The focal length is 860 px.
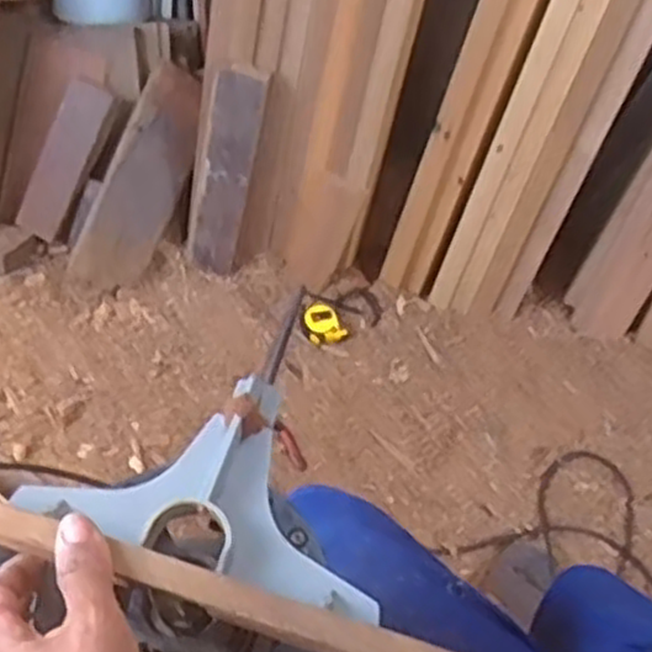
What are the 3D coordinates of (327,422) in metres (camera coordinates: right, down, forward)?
(0.002, 0.158, 1.391)

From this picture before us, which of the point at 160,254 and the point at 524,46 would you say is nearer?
the point at 524,46

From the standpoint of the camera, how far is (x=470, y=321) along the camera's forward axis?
150.8 cm

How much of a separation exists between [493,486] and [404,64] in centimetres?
65.2

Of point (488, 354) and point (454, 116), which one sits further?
point (488, 354)

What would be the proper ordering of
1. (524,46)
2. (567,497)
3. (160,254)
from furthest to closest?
1. (160,254)
2. (567,497)
3. (524,46)

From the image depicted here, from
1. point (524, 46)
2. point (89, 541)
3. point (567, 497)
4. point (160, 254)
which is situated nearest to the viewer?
point (89, 541)

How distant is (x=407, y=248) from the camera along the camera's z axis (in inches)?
58.51

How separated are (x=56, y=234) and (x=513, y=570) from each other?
0.937 meters

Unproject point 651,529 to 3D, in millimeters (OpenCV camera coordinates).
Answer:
(502, 315, 1319)

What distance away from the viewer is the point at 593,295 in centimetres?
148.0

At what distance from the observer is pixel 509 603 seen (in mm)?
1253

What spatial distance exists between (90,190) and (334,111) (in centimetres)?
44.9

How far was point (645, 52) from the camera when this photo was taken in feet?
4.015

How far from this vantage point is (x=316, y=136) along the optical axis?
135.4 cm

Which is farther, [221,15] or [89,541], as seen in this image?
[221,15]

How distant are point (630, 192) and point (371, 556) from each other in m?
0.983

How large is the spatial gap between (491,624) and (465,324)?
0.961 m

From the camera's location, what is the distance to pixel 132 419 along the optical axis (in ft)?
4.444

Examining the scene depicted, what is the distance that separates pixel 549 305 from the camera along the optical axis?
150.1 centimetres

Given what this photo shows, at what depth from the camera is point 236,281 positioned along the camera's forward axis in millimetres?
1516

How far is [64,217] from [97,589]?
1.174 meters

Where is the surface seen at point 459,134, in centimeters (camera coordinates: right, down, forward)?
(20.2, -28.9, 133.6)
